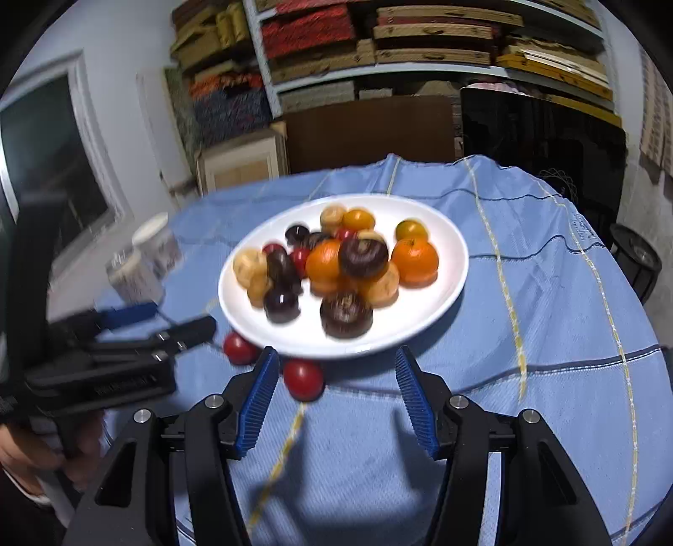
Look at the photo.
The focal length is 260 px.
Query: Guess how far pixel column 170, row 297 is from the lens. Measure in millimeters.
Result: 313mm
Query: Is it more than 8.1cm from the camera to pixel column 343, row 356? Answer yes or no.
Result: yes
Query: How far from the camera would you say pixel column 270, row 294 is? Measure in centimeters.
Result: 22.6cm
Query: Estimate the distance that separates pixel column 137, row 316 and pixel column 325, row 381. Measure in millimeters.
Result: 174mm
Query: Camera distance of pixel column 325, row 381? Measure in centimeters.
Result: 18.9cm
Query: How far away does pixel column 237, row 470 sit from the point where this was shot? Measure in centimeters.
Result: 14.1cm
